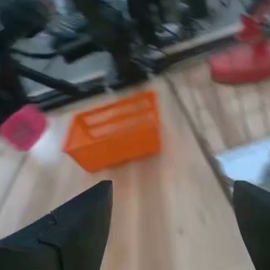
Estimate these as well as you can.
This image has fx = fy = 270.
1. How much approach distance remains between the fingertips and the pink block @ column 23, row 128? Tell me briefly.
About 15.4 cm, forward only.
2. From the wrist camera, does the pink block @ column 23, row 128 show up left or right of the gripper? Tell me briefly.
Left.
